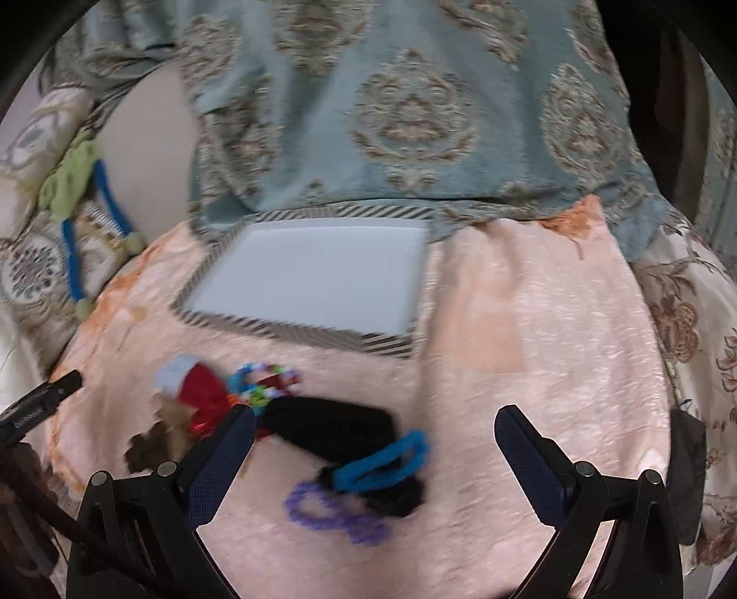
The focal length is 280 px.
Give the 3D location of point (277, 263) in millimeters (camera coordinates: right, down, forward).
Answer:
(-138, -94, 397)

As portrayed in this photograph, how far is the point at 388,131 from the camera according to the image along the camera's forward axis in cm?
37.3

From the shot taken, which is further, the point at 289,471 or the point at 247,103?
the point at 247,103

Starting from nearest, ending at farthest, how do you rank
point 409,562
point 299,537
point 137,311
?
1. point 409,562
2. point 299,537
3. point 137,311

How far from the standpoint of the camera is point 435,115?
1.131 feet

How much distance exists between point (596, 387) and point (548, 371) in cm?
5.7

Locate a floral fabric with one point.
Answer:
(691, 323)

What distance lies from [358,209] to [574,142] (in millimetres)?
400

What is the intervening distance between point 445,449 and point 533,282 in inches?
8.53

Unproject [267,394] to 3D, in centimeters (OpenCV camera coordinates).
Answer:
(-9.3, 6.1, 24.0)

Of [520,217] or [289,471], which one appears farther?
[520,217]

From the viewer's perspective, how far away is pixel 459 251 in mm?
335

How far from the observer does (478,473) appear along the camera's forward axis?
184 mm

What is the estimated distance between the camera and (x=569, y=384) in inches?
8.54

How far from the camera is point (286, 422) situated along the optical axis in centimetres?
19.5

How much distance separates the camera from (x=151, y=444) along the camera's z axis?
204mm

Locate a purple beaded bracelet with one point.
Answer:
(332, 514)

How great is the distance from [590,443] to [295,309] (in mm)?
343

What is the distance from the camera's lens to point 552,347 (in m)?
0.25
